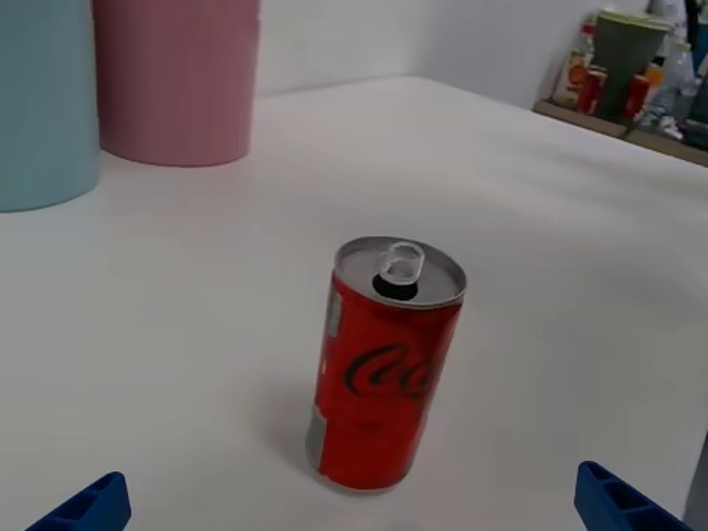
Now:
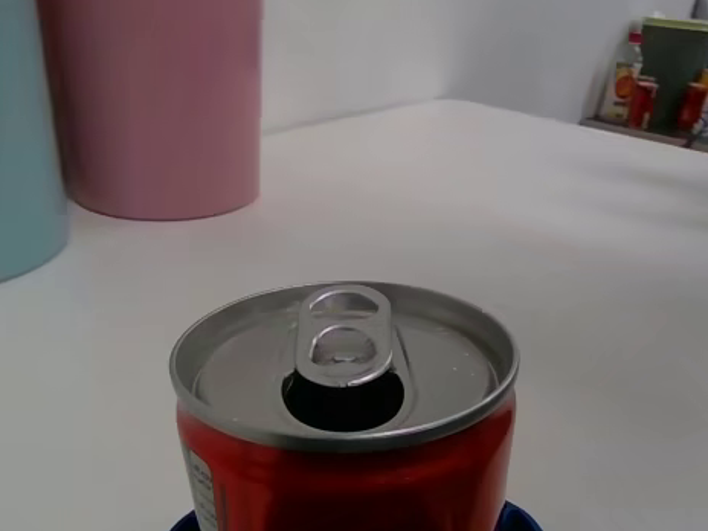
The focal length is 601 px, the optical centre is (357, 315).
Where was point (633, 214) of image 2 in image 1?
[552, 184]
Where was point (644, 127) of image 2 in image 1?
[591, 113]
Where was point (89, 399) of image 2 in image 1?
[144, 282]
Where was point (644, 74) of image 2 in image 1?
[595, 64]
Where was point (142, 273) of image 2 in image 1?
[166, 204]
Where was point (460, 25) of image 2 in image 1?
[426, 11]
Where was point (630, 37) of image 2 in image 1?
[584, 28]
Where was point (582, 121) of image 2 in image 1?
[535, 105]
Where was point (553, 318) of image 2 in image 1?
[473, 253]
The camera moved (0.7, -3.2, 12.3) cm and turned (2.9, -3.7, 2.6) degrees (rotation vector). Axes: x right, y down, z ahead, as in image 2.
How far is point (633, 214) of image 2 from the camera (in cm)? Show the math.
Match in image 1: (552, 184)
Lens distortion: small
Corrected for the turn = (552, 184) rotated by (-2.9, 3.7, -2.6) degrees = (588, 203)
Shift in x = 588 − 633 = -45 px
Pixels from centre = 588 − 357 = 231 px
Depth = (focal length × move right − pixels from centre × move ahead) / shift = (601 × 0.7 − 231 × 12.3) / (-45) = (420.7 − 2841.3) / (-45) = -2420.6 / (-45) = 53.8 cm
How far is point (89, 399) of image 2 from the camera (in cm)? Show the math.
Match in image 1: (144, 282)
Lens distortion: small
Corrected for the turn = (144, 282) rotated by (-2.9, 3.7, -2.6) degrees = (186, 321)
Shift in x = 186 − 89 = 97 px
Pixels from centre = 186 − 357 = -171 px
Depth = (focal length × move right − pixels from centre × move ahead) / shift = (601 × 0.7 − (-171) × 12.3) / 97 = (420.7 − (-2103.3)) / 97 = 2524 / 97 = 26.0 cm
